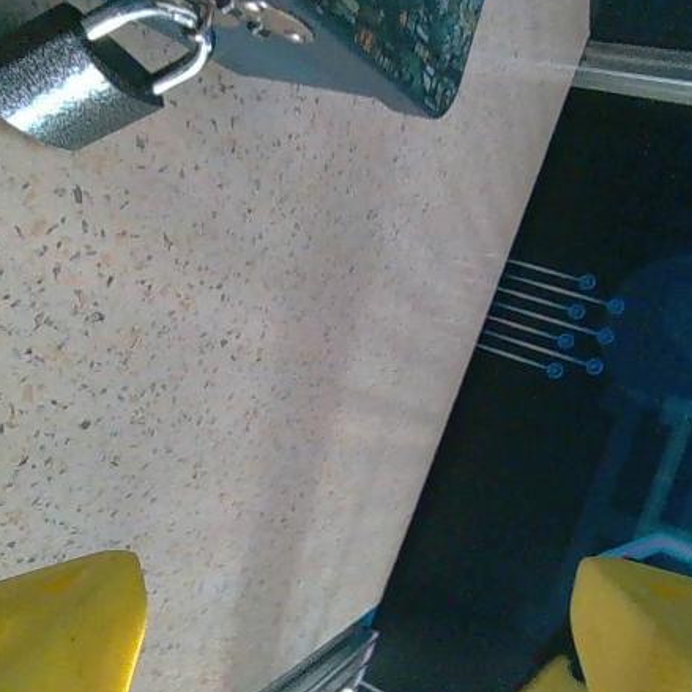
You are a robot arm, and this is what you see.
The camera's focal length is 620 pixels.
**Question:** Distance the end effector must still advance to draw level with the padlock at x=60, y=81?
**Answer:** 7.4 cm

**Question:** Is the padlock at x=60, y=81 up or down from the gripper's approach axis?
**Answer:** up

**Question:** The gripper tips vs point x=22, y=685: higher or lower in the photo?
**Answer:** higher

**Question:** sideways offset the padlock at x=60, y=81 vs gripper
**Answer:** 6.4 cm to the left

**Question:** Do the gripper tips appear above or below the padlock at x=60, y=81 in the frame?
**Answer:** below

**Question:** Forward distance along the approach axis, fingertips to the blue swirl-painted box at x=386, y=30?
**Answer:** 9.0 cm

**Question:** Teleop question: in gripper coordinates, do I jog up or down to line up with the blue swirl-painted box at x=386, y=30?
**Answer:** up

